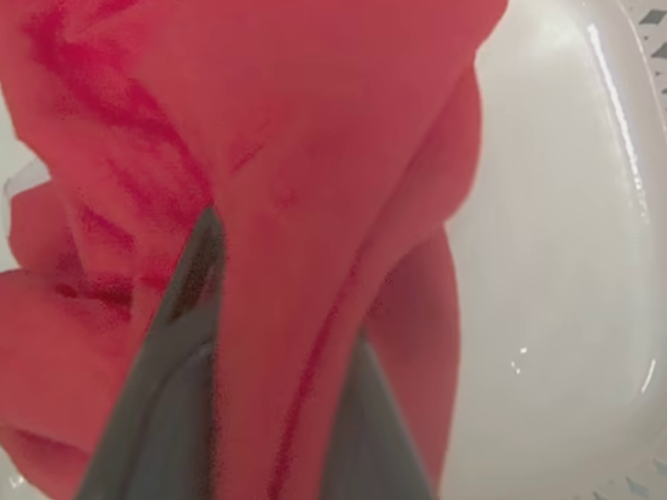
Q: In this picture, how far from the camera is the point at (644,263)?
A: 26 centimeters.
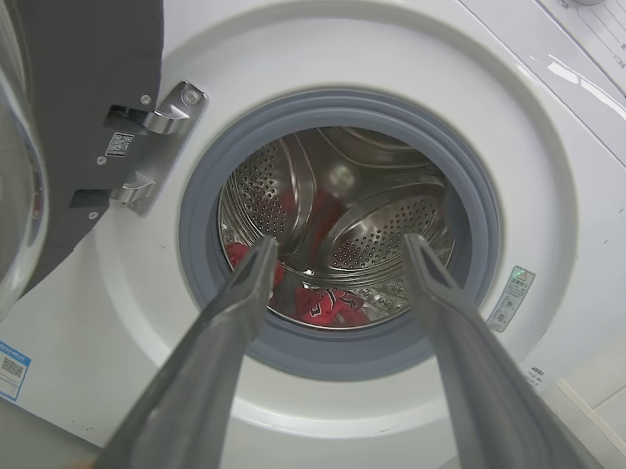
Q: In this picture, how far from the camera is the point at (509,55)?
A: 24 centimeters.
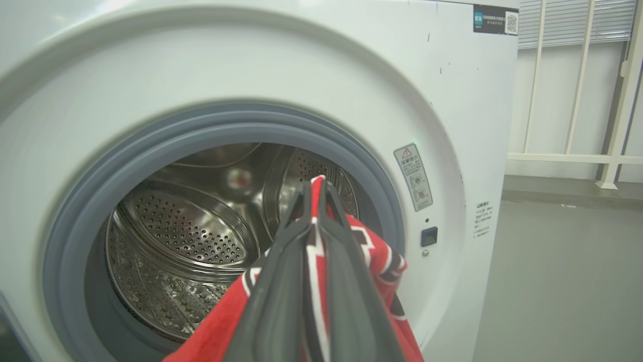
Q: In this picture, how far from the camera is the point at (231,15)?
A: 17 centimeters.
